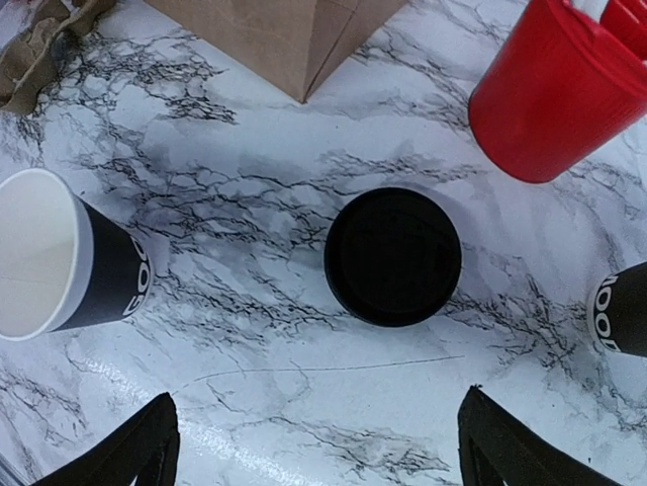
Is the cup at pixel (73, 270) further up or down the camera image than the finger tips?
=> up
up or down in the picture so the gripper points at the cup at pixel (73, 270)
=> up
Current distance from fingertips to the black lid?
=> 5.2 in
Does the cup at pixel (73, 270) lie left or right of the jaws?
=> left
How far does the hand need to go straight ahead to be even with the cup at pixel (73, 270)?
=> 1.8 in
